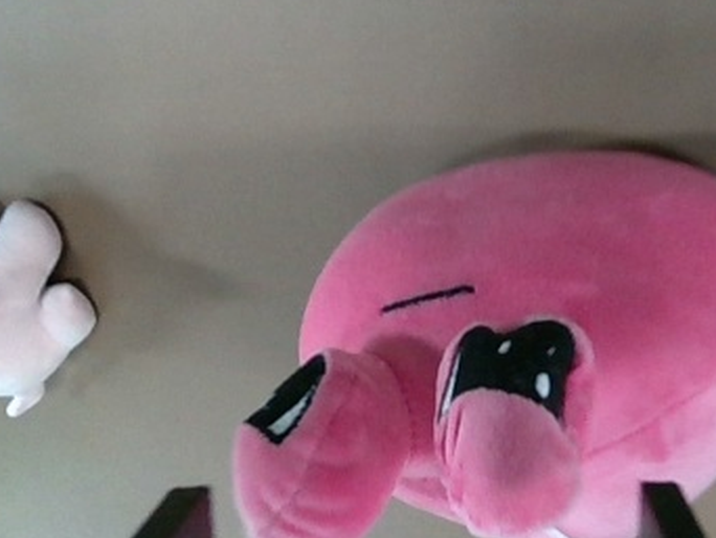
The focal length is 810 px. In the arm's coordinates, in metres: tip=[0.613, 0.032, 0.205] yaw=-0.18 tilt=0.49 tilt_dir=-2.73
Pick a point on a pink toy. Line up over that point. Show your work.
Pink toy: at (543, 333)
Spot straight below the gripper: (499, 401)
Error right in the picture ≈ 0.003 m
Error up in the picture ≈ 0.007 m
Picture right, in the arm's axes = (cos(yaw), sin(yaw)) = (cos(-0.18), sin(-0.18)) = (0.984, -0.179)
Picture up, in the arm's axes = (-sin(yaw), cos(yaw)) = (0.179, 0.984)
Move = error right × picture right + error up × picture up = 0.003 × (0.984, -0.179) + 0.007 × (0.179, 0.984) = (0.004, 0.006) m
Goal = tip + move = (0.613, 0.032) + (0.004, 0.006) = (0.617, 0.038) m
Distance to move = √(0.004² + 0.006²) = 0.007 m
Lined up to begin with (within 0.02 m)? 0.007 < 0.02, so yes
